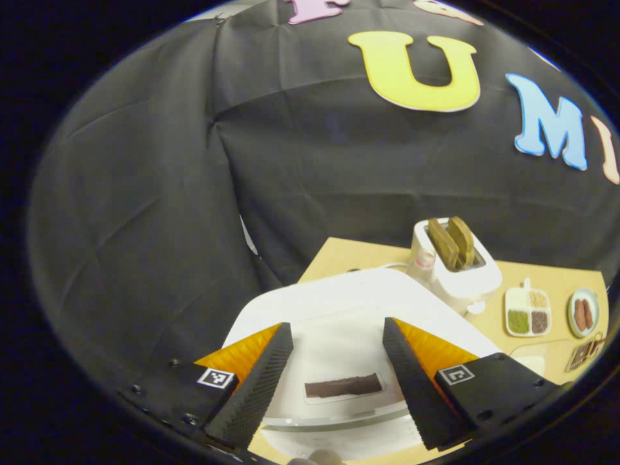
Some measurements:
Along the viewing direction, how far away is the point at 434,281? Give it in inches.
13.4 inches
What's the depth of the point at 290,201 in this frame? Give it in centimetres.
73.7 centimetres
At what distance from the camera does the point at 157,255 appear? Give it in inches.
21.1 inches
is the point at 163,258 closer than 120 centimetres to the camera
yes
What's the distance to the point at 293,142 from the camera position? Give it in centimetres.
58.1 centimetres
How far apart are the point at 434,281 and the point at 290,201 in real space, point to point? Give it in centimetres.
55.8 centimetres
